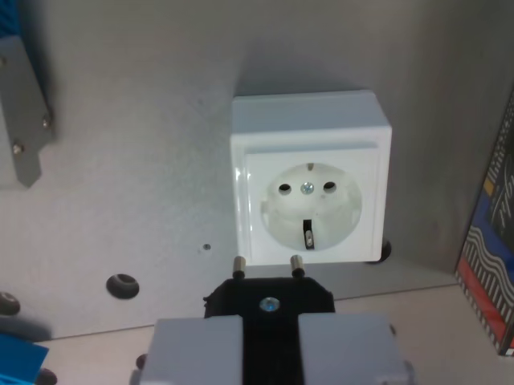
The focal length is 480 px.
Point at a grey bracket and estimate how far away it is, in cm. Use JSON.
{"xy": [26, 132], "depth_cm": 20.4}
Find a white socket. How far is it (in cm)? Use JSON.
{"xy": [311, 151], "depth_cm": 18.1}
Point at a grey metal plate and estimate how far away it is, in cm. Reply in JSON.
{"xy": [141, 76], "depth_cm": 21.9}
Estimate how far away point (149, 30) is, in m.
0.210
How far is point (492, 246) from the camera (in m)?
0.228
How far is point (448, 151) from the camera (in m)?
0.236
